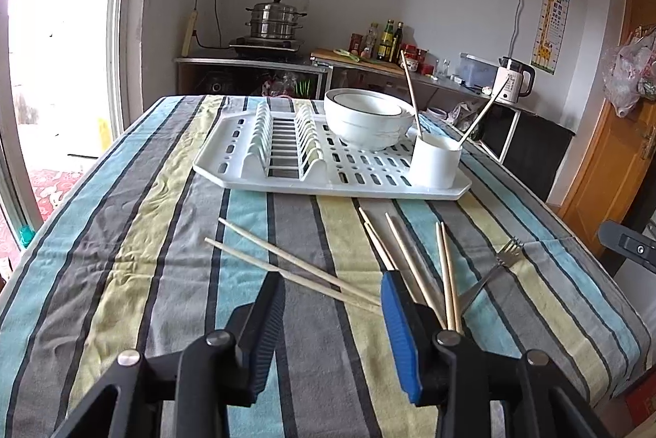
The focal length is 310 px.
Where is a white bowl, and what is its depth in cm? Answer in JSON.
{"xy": [370, 120], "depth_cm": 44.0}
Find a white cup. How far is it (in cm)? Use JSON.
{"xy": [437, 154], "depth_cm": 38.9}
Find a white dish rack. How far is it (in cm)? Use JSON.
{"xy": [303, 145], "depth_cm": 45.3}
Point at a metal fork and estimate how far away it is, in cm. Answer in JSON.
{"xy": [509, 254], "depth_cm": 32.9}
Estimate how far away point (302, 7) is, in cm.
152.0
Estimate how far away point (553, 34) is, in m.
1.464
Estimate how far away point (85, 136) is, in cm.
133.0
